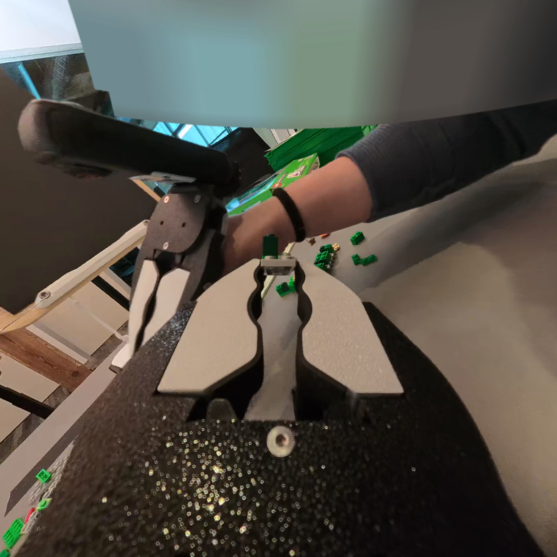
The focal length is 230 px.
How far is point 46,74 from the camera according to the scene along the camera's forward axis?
3015 millimetres

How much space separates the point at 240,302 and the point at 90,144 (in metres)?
0.109

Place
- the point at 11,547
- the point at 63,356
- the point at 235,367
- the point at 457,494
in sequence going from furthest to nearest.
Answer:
the point at 63,356
the point at 11,547
the point at 235,367
the point at 457,494

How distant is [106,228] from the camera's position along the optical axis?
413 mm

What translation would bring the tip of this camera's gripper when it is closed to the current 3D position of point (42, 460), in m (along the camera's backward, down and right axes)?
(-0.182, 0.263, -0.329)

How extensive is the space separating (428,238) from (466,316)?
10.7 centimetres

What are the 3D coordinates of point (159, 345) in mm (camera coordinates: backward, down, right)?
(-75, 22, -39)

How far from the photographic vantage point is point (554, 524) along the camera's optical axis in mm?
87

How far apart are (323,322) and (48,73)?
16.131 ft

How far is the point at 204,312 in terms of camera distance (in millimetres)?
89

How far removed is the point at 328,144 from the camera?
0.640 m

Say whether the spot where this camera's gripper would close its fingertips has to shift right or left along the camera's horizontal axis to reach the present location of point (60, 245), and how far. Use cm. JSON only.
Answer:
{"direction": "left", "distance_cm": 34.6}

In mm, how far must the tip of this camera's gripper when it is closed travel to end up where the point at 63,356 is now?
2540

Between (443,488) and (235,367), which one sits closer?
(443,488)

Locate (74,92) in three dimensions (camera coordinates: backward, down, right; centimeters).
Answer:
(-357.6, -285.2, -312.3)

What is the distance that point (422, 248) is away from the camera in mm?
234

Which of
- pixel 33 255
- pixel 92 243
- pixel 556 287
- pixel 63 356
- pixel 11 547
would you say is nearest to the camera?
pixel 556 287

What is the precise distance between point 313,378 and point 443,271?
7.40 inches

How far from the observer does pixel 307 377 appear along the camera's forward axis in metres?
0.072

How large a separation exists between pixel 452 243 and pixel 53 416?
0.673 meters

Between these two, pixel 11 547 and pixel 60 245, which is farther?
pixel 60 245

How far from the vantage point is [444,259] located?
0.682 feet

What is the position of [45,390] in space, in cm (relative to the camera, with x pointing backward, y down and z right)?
(-274.4, 131.7, -274.1)

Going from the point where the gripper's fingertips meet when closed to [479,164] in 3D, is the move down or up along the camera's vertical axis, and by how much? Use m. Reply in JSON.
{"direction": "up", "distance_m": 0.088}

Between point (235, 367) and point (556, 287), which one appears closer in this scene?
point (235, 367)

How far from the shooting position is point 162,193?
3.143m

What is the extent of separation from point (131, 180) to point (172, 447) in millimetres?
549
